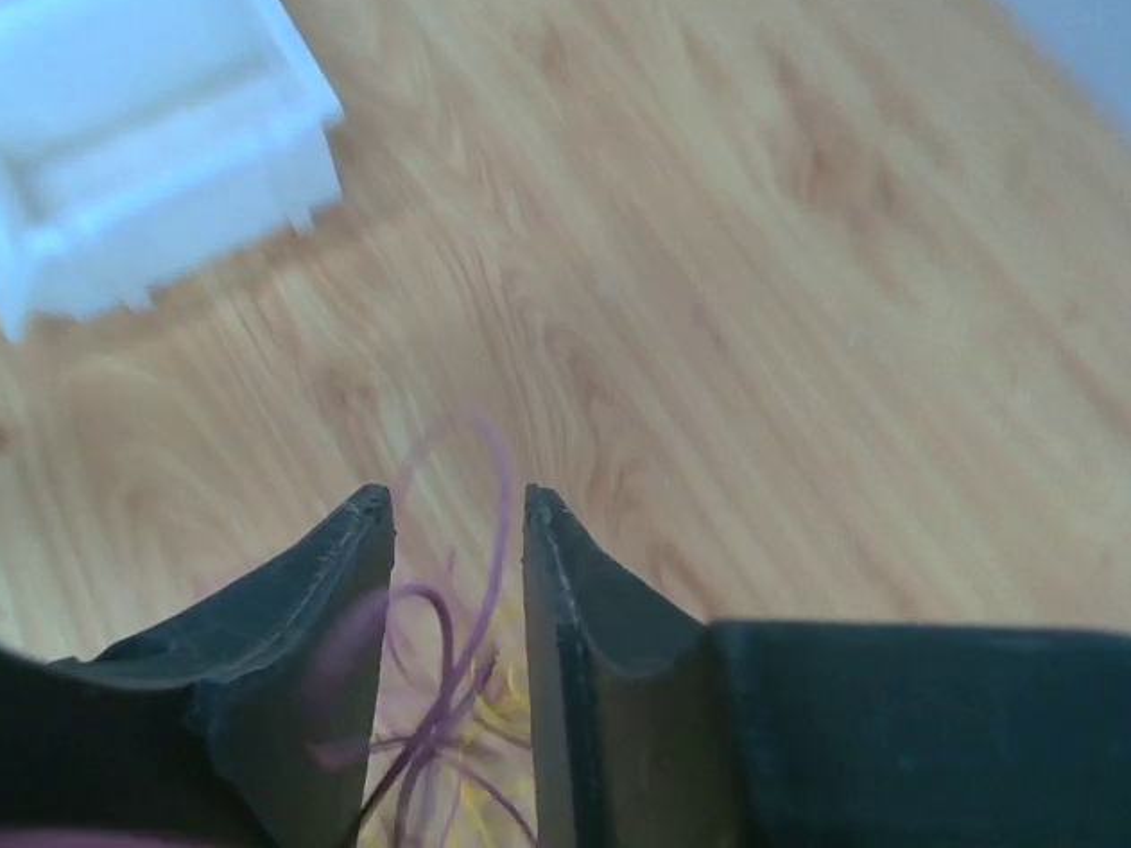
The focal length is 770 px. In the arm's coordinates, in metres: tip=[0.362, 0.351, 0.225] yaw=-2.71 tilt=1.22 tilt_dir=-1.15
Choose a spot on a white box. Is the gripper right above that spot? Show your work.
White box: at (126, 108)
Going straight down, the gripper lands at: (458, 608)
Offset right in the picture: about -0.180 m
Offset up in the picture: about 0.256 m
Picture right, in the arm's axes = (cos(yaw), sin(yaw)) = (cos(-2.71), sin(-2.71)) = (-0.908, -0.418)
Picture up, in the arm's axes = (-sin(yaw), cos(yaw)) = (0.418, -0.908)
Move = offset right * picture right + offset up * picture up = -0.180 * (-0.908, -0.418) + 0.256 * (0.418, -0.908) = (0.270, -0.157) m
New position = tip + move = (0.362, 0.351) + (0.270, -0.157) = (0.632, 0.194) m
Length of the move = sqrt(0.270^2 + (-0.157)^2) = 0.312 m
Lined up (within 0.02 m)? 0.312 >= 0.02, so no
